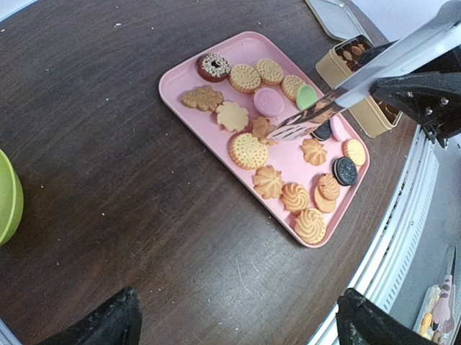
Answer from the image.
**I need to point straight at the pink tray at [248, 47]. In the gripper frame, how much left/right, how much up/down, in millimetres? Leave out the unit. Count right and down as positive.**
(15, -138)

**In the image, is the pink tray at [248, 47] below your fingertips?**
no

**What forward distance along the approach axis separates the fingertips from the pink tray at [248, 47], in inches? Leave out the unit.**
13.8

